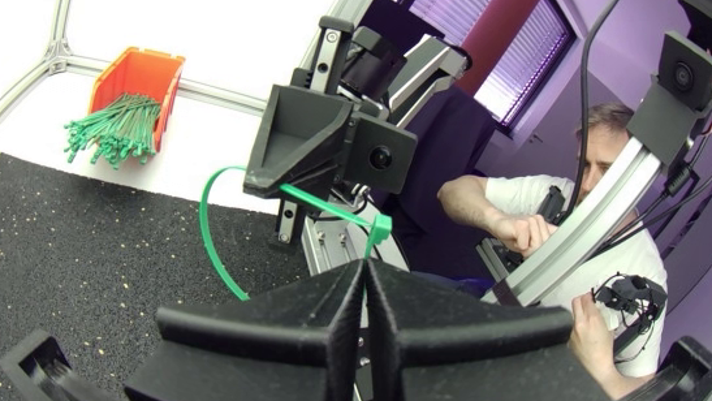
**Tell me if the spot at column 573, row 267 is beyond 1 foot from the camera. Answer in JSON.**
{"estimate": false}

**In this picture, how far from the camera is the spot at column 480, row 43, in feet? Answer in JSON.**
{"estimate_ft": 6.6}

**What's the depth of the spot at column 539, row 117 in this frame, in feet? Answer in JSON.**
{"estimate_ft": 10.2}

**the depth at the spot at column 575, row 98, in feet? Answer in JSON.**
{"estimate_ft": 8.9}

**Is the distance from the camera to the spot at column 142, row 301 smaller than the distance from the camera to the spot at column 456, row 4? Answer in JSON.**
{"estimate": true}

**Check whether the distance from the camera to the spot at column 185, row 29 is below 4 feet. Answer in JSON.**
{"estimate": true}

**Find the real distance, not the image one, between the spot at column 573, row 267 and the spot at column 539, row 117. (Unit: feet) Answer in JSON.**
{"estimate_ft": 12.6}

